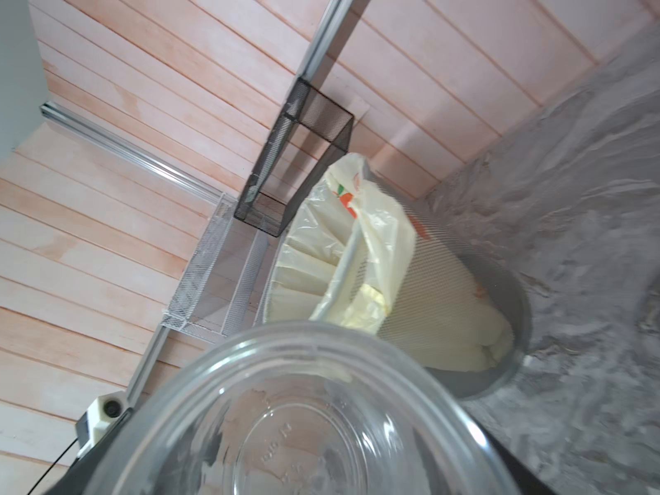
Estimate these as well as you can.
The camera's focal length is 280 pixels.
(1) Work out how much farther point column 137, row 287 lies from the camera than point column 591, row 135 does. Measure in m. Format: JSON
Solution: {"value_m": 0.223}
(2) Has point column 154, row 179 got more than 0.4 m of space between it and the camera? Format: JSON
Solution: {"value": true}
(3) Which is nearer to the camera, would you say: point column 156, row 218 or point column 325, row 180? Format: JSON
Solution: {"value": "point column 325, row 180"}
